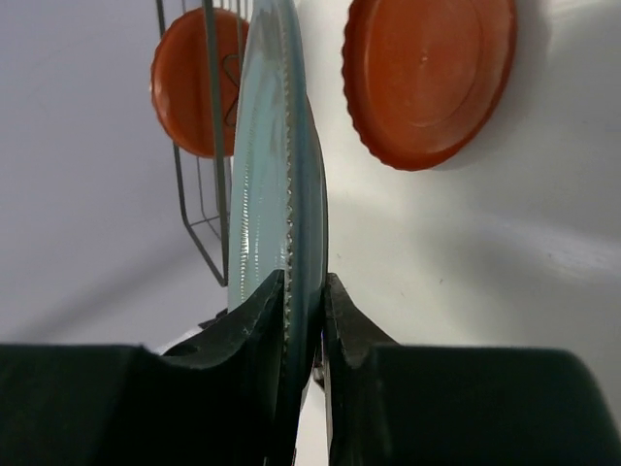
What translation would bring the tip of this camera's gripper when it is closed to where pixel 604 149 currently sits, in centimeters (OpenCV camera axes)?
(15.9, -6.3, 5.4)

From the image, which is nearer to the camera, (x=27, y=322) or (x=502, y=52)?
(x=502, y=52)

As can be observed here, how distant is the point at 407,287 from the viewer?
370mm

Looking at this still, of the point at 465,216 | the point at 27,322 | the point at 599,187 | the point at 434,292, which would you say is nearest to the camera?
the point at 599,187

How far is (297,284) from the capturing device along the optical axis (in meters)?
0.11

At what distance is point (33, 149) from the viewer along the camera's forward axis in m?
0.64

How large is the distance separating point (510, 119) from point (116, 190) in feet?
2.29

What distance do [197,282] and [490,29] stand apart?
0.75 meters

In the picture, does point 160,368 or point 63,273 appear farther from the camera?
point 63,273

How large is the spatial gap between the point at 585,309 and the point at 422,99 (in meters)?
0.19

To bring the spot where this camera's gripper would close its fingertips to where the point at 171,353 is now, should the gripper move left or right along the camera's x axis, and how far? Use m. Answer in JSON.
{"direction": "left", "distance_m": 0.021}

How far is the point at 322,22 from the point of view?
40.3 centimetres

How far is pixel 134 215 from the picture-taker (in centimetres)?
74.6

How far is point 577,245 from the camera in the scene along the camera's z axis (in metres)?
0.22

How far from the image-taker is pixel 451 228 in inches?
12.07

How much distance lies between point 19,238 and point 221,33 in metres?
0.54

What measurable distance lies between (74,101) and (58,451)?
0.79 meters

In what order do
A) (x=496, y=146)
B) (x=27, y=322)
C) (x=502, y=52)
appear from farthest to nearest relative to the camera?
(x=27, y=322) → (x=496, y=146) → (x=502, y=52)

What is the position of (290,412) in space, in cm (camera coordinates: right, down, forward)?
(-0.7, 4.8, 9.9)

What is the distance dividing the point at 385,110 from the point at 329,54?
4.41 inches

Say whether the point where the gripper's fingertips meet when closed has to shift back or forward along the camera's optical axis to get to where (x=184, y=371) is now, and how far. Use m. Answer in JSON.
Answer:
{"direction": "back", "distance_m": 0.106}

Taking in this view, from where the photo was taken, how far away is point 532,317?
0.26 meters

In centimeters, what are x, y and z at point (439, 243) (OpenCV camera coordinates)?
(10.1, 1.1, 32.2)

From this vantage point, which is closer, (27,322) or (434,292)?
(434,292)

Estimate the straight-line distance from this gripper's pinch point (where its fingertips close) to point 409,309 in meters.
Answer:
0.25

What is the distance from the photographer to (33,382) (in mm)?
32

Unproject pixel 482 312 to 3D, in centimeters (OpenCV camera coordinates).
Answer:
(12.8, 6.4, 29.6)
